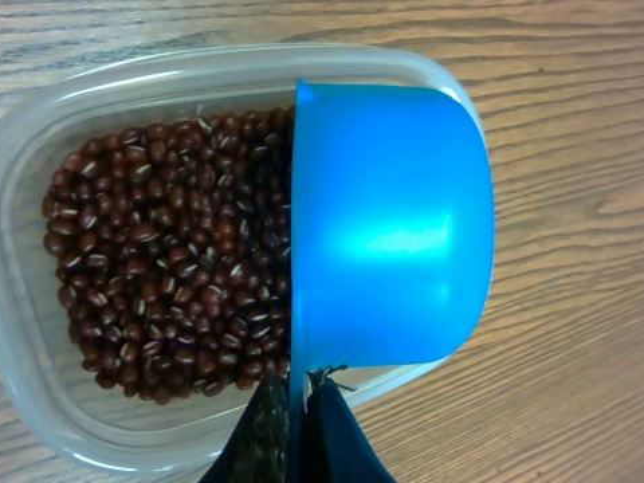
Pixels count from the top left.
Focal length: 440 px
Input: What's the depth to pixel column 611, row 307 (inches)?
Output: 12.6 in
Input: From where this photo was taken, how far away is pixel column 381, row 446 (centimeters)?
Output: 25.4 cm
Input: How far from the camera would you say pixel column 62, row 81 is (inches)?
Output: 6.3 in
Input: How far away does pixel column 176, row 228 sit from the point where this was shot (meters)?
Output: 0.144 m
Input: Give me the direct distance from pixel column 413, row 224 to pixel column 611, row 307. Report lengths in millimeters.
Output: 290 mm
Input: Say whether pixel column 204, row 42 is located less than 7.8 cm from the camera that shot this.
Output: nope
